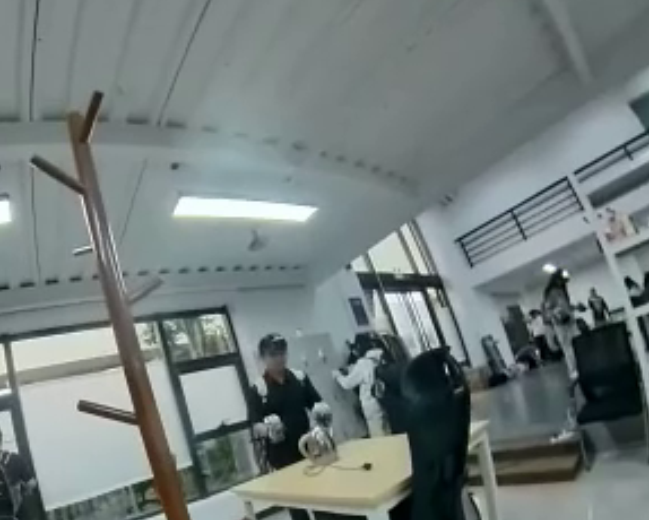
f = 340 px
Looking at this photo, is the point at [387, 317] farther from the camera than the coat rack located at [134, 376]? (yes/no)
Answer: Yes.
